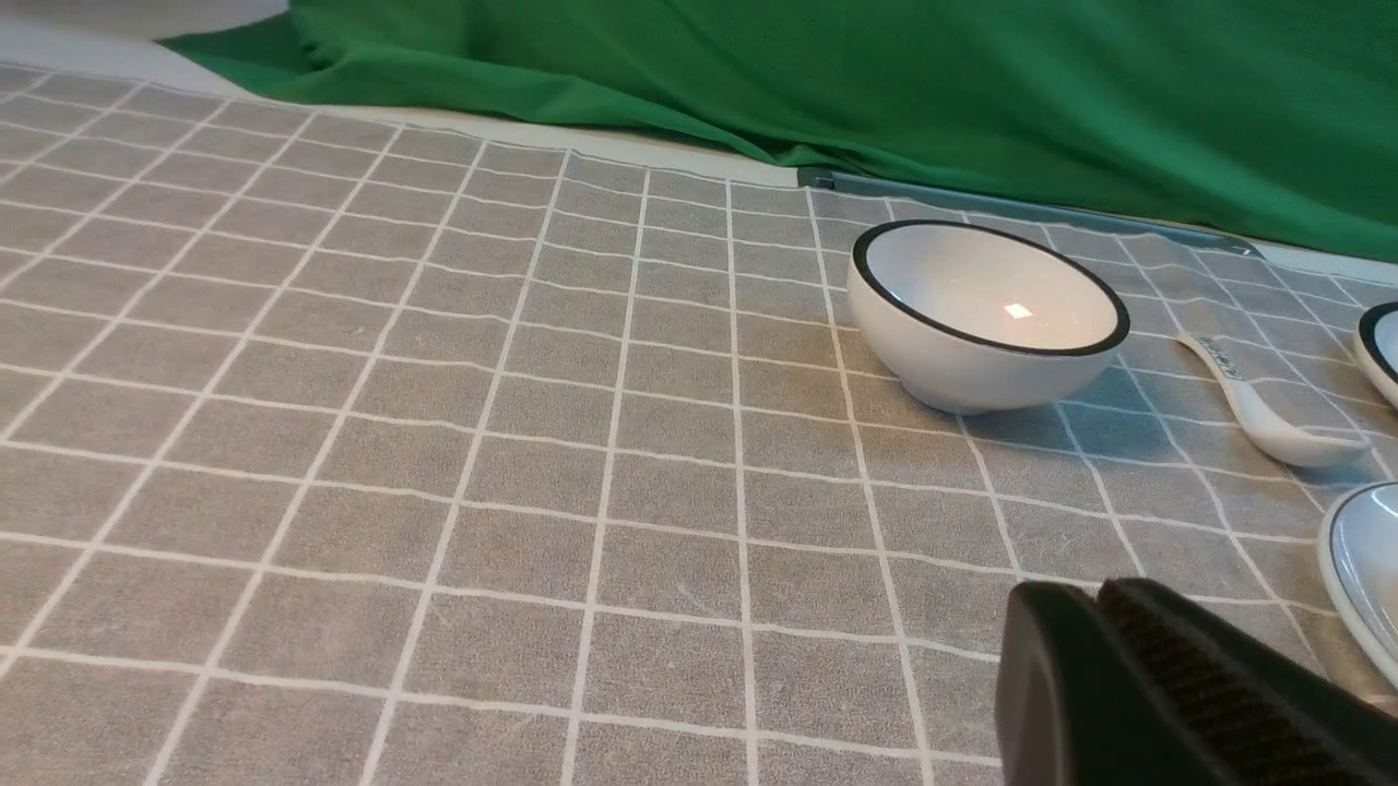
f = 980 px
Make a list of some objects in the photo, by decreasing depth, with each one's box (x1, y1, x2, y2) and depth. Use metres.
- green cloth: [163, 0, 1398, 261]; 0.622 m
- white bowl: [846, 221, 1129, 415]; 0.443 m
- white spoon: [1176, 333, 1370, 468]; 0.424 m

